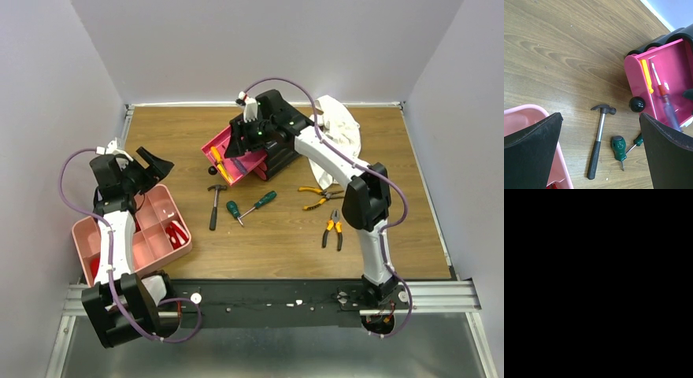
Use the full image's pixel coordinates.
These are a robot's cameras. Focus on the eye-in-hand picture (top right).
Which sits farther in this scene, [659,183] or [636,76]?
[636,76]

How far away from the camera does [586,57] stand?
0.358 metres

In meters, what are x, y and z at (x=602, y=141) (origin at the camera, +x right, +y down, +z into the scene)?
(0.010, 0.112, 0.366)

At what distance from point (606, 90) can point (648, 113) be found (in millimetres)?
134

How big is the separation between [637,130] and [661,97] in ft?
0.547

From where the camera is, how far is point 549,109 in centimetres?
29.6

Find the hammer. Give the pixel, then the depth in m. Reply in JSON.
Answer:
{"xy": [598, 142], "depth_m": 0.344}

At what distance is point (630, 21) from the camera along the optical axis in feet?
1.546

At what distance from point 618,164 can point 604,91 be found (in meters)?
0.190

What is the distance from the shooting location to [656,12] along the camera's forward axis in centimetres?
57.7

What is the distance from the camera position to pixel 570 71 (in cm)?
32.9

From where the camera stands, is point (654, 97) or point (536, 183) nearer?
point (536, 183)

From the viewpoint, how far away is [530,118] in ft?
0.860

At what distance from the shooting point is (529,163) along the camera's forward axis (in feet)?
0.299

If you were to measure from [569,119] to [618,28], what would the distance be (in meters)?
0.288

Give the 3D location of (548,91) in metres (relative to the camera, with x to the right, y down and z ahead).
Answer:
(-0.095, -0.006, 0.298)

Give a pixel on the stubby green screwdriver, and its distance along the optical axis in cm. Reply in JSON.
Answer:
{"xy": [618, 146], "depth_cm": 36.0}

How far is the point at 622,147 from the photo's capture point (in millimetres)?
363
